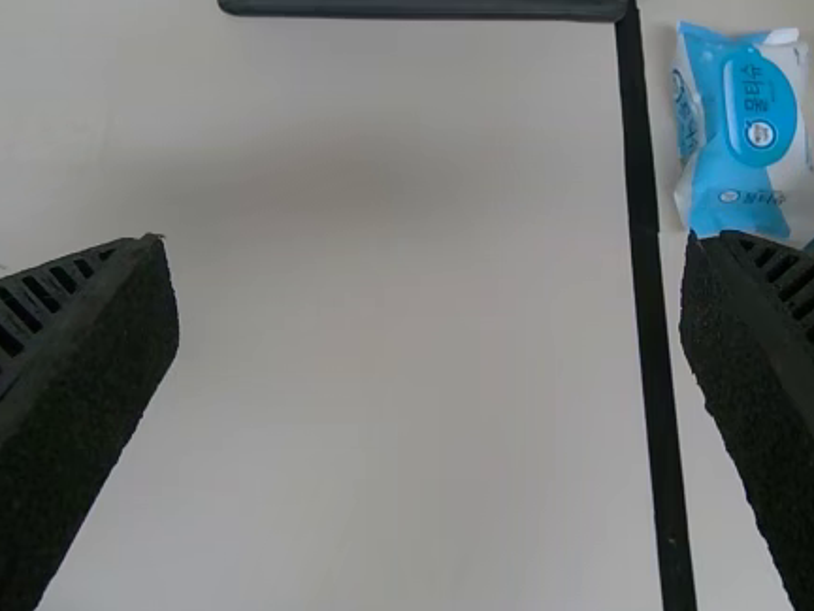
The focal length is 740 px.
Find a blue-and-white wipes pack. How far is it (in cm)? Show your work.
Pixel: (737, 85)
Edge pixels: (680, 133), (806, 131)
Apparent span = sqrt((806 - 680)^2 + (133 - 131)^2) = 126 px
Actual span: about 7.6 cm
Distance = focal length * actual span / apparent span = 740 * 7.6 / 126 = 44.6 cm
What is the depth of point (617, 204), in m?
0.48
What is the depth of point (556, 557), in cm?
39.3
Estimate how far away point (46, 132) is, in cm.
49.9
